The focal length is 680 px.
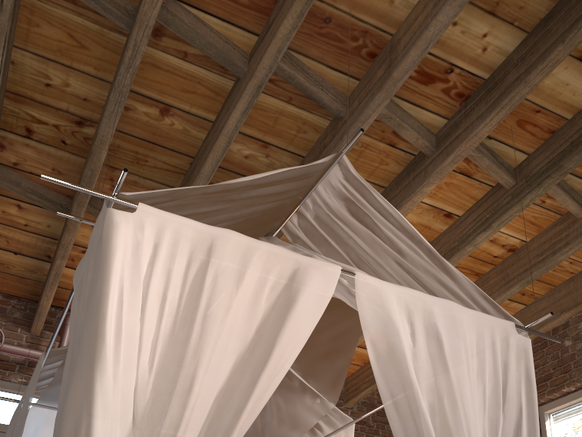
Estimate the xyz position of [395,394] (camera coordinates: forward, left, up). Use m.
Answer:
(2.38, -0.38, -0.63)

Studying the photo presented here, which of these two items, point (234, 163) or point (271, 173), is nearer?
point (271, 173)

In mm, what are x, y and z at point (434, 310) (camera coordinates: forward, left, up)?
(2623, -562, -360)

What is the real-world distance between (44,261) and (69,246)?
0.75 meters

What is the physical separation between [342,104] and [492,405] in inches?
72.7

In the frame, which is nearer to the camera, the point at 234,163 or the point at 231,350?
the point at 231,350

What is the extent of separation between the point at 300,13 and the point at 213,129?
1025 millimetres

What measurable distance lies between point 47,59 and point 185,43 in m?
0.74

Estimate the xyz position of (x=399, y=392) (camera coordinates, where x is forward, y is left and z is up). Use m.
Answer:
(2.38, -0.39, -0.62)

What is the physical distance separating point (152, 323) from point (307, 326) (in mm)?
557

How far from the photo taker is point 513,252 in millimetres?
4844

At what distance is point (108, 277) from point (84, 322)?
17 centimetres

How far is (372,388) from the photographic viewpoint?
19.9 feet

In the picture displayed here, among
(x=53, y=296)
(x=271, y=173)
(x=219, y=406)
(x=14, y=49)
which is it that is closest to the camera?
(x=219, y=406)

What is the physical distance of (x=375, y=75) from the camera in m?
3.54

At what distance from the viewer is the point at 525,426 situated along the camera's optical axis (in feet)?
8.30

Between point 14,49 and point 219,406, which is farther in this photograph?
point 14,49

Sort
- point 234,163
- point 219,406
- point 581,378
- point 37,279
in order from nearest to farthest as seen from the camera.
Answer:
point 219,406 → point 234,163 → point 581,378 → point 37,279

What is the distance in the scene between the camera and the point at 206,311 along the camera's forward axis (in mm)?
2170

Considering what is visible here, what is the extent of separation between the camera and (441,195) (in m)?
4.40

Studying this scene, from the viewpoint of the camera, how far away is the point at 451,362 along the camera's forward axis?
2.52m

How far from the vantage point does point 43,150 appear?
13.8 feet

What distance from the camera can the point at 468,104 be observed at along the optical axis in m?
3.77
